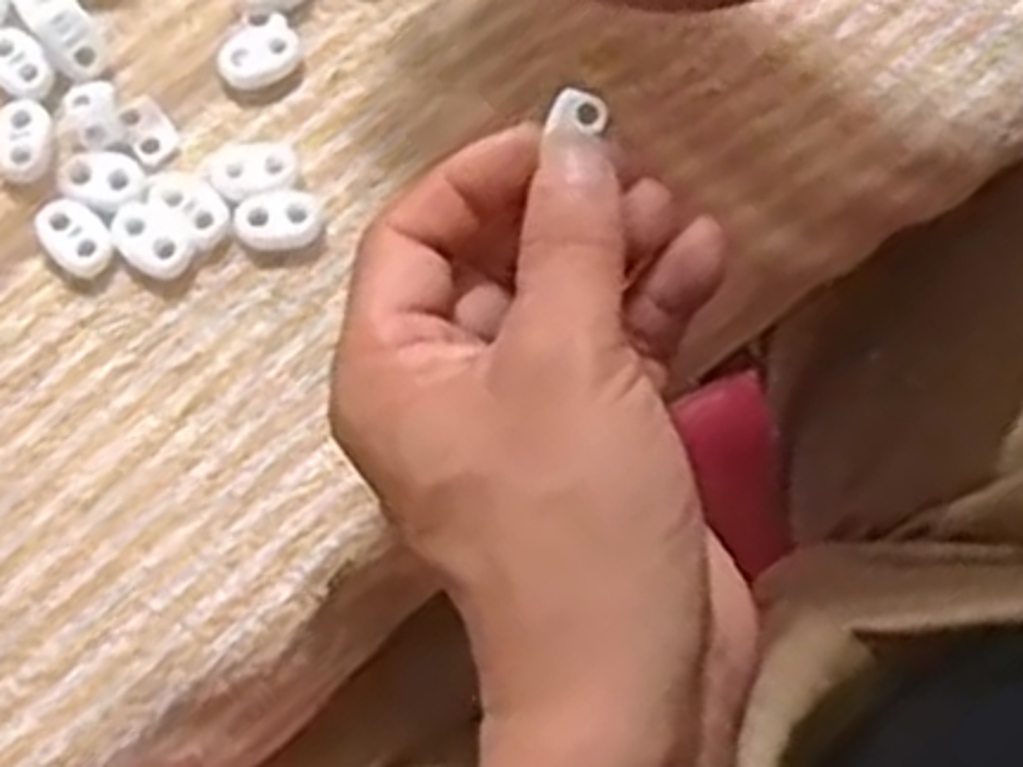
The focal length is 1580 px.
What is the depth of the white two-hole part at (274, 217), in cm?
40.3
